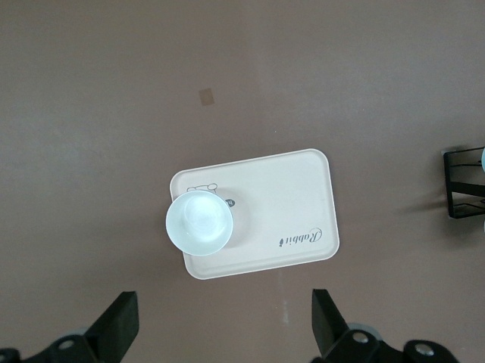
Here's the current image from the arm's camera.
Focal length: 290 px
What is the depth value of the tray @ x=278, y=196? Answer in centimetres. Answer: The camera is 57.0 cm from the tray.
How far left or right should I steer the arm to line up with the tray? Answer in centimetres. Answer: 7.5 cm to the right, approximately.
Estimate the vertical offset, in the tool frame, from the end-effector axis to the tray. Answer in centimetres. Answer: 0.4 cm up in the tool frame.
